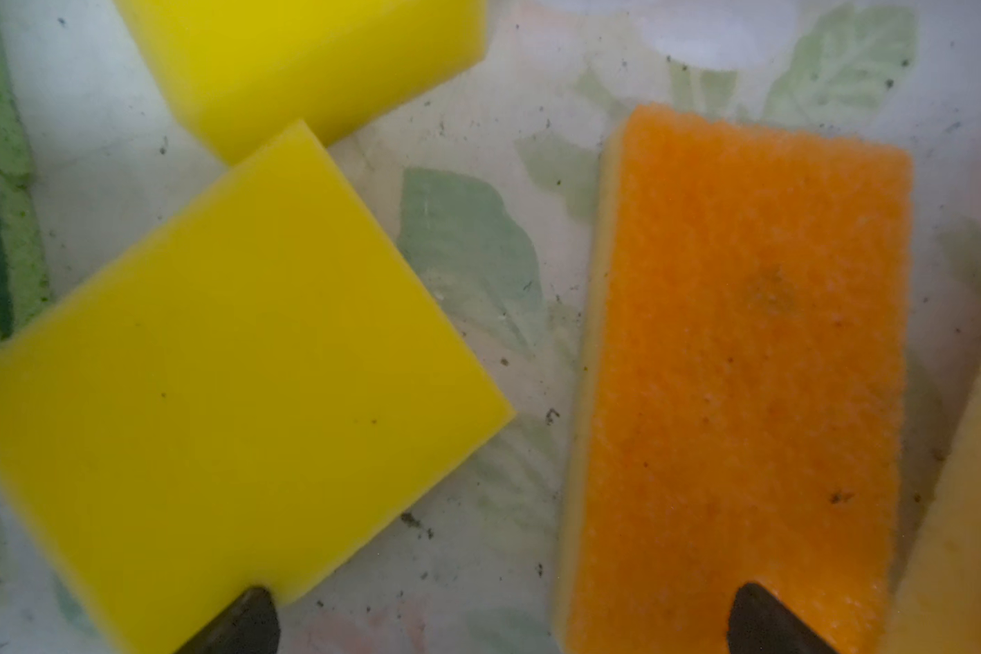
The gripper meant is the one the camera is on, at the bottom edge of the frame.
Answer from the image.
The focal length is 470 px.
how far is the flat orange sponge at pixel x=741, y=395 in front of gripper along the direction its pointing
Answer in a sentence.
Moving straight along its axis, the tool tip reaches the level of the flat orange sponge at pixel x=741, y=395 after 2.4 centimetres.
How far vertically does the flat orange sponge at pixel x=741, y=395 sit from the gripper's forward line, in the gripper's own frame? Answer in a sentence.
In the wrist view, the vertical jog that puts the tool tip in line with the flat orange sponge at pixel x=741, y=395 is 3.4 centimetres up.
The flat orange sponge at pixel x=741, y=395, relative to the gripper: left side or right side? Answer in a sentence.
To bring the tool in line with the flat orange sponge at pixel x=741, y=395, nudge it right.
